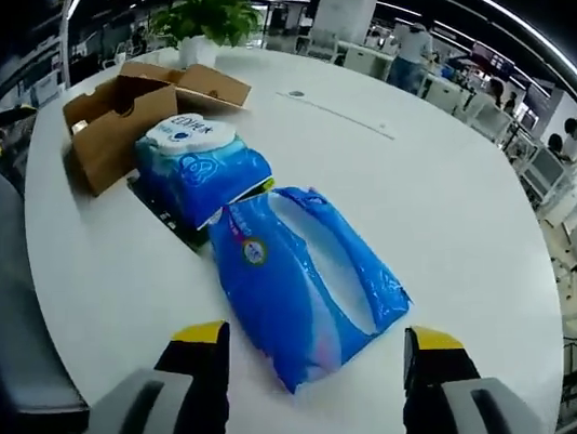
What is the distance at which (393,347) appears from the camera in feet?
0.476

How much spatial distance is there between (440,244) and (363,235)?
102 millimetres

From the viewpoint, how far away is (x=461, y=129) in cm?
60.2

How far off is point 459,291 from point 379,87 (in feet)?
2.601

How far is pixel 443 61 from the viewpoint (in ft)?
11.210

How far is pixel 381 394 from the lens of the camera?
0.391ft

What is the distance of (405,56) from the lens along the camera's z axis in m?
1.808

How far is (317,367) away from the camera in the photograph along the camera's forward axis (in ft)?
0.317

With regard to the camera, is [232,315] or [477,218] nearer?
[232,315]

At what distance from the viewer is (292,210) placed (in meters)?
0.148

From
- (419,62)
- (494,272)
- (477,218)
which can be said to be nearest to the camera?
(494,272)

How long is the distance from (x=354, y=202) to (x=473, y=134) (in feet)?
2.541

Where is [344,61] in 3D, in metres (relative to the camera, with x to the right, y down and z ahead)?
(0.702, -2.191, 2.588)

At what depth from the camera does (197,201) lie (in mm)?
168

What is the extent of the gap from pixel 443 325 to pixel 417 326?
3.1 centimetres

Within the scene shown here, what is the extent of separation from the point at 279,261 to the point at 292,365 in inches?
2.27

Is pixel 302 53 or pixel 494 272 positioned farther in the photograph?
pixel 302 53

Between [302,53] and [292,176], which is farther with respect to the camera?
[302,53]

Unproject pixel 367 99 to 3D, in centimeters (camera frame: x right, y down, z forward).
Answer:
(21.4, -33.6, 55.5)

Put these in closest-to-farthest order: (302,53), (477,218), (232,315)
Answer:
1. (232,315)
2. (477,218)
3. (302,53)

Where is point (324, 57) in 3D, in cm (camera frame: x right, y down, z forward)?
(44.9, -233.3, 272.7)

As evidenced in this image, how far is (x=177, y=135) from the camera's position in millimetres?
183

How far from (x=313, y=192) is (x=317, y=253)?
0.049 metres
